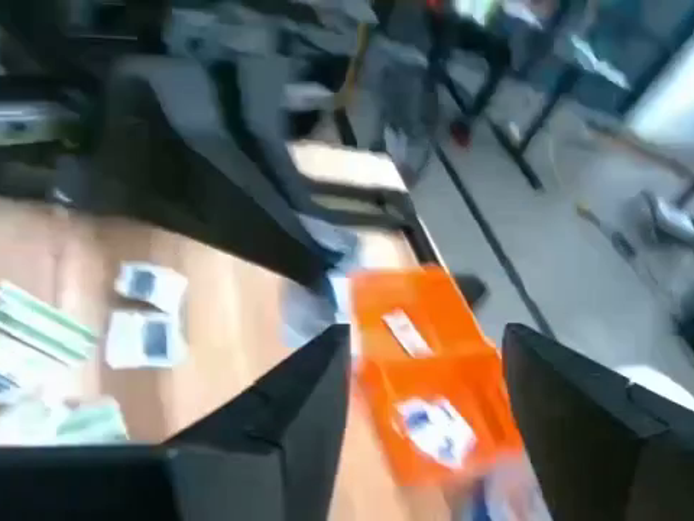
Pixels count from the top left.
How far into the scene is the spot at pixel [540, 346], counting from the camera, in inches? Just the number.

3.4

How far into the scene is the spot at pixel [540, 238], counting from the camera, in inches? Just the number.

103.1

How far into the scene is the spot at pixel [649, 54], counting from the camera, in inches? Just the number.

151.2

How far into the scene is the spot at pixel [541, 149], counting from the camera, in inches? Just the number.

140.4

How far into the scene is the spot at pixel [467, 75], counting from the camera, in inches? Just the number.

136.5

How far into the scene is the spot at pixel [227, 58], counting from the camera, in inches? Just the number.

6.7

